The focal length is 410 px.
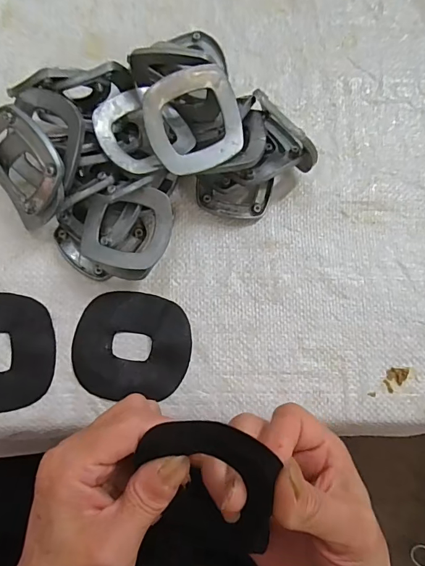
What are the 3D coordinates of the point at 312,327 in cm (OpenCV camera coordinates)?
(7.4, 3.4, 30.7)

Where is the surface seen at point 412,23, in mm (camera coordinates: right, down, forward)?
(169, -217, 375)

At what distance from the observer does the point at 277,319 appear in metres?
0.306

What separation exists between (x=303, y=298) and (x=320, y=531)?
16.9 cm

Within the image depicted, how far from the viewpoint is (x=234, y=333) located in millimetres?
301

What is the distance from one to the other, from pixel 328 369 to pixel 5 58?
0.346 metres

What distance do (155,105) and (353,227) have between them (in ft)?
0.562

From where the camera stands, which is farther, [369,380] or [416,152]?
[416,152]

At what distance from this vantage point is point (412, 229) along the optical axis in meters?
0.331

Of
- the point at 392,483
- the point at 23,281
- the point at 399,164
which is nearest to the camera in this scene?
the point at 23,281

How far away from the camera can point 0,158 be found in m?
0.285

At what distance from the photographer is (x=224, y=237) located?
1.045ft

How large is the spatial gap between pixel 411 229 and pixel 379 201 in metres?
0.033

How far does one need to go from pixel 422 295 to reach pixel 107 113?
0.260 metres

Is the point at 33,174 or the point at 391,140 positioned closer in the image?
the point at 33,174

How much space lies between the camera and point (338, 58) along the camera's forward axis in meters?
0.362

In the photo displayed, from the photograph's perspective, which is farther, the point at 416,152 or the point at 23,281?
the point at 416,152

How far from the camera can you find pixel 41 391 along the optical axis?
0.278 meters

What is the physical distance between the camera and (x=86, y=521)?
0.573 feet

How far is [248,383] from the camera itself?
293mm

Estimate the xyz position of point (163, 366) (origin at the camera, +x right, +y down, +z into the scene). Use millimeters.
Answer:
(-35, 61, 289)

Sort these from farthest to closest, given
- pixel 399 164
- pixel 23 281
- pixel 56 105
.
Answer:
1. pixel 399 164
2. pixel 23 281
3. pixel 56 105

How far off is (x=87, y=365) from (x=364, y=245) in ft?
0.740
